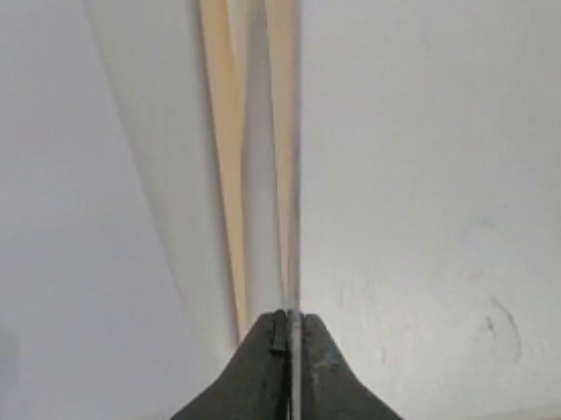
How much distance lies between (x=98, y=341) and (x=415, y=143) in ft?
0.825

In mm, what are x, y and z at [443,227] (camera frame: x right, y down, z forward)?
(113, 12, 553)

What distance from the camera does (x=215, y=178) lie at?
0.538 metres

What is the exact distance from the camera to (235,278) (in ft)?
1.735

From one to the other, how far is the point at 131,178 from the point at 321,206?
0.419 feet

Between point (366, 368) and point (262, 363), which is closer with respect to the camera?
point (262, 363)

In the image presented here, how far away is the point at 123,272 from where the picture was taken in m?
0.519

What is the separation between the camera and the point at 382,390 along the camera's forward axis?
0.531 meters

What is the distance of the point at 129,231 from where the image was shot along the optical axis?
0.524 meters

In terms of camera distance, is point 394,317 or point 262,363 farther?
point 394,317

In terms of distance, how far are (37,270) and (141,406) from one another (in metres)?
0.109

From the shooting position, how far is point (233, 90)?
0.548 m

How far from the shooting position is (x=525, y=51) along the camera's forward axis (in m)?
0.581

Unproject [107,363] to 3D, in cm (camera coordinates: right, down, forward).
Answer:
(-11.0, 9.8, 50.9)

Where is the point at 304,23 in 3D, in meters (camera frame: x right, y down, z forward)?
(0.017, -0.130, 0.564)

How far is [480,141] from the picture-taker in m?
0.566

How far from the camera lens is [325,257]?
53.9 cm

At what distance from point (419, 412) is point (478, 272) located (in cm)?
10.5

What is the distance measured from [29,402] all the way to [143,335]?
0.081 meters

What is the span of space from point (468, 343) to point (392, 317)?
56 millimetres

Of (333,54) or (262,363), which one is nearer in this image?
(262,363)
